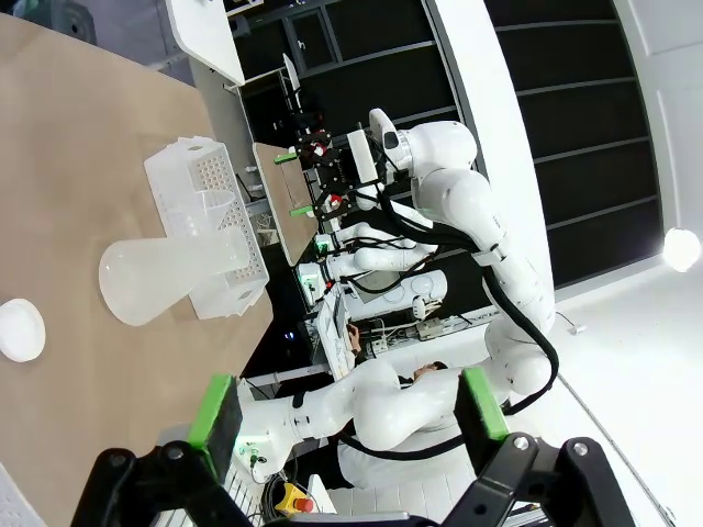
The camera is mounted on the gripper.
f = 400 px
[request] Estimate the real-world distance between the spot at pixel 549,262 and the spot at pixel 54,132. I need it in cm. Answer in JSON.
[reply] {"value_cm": 517}
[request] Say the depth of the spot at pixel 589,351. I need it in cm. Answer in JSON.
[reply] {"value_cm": 365}
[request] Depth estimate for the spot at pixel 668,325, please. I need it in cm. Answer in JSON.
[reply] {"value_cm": 345}
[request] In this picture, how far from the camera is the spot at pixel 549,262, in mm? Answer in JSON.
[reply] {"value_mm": 4641}
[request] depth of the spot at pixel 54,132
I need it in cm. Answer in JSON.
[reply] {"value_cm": 34}
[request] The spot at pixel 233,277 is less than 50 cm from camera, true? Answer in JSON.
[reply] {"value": false}
